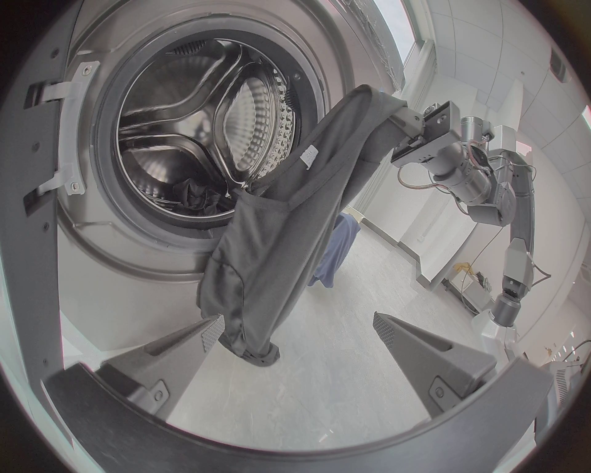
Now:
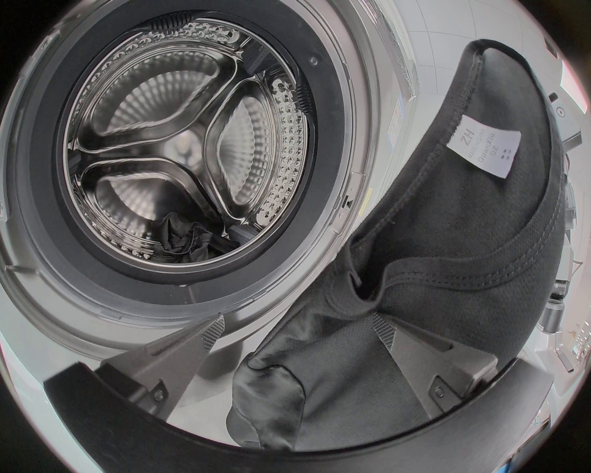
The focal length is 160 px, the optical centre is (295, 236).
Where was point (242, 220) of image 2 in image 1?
[242, 184]
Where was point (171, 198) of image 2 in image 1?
[185, 166]
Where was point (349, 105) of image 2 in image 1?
[323, 108]
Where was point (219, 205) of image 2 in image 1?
[223, 171]
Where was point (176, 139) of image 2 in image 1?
[189, 118]
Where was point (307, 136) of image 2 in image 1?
[294, 125]
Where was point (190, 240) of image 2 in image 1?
[203, 200]
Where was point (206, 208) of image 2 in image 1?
[213, 174]
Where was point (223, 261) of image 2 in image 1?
[229, 215]
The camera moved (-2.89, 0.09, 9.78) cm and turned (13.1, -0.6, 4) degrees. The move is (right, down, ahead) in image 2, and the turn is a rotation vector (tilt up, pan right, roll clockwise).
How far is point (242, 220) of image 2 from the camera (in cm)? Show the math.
In image 1: (242, 184)
Lens distortion: small
Corrected for the turn = (242, 184) rotated by (-13.1, 0.6, -4) degrees = (244, 226)
Parallax in y = 226 - 220 = 6 px, too small to triangulate
Depth by eye ≈ 46.8 cm
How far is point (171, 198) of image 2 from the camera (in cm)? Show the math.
In image 1: (185, 166)
Lens distortion: too large to triangulate
Depth by eye ≈ 30.4 cm
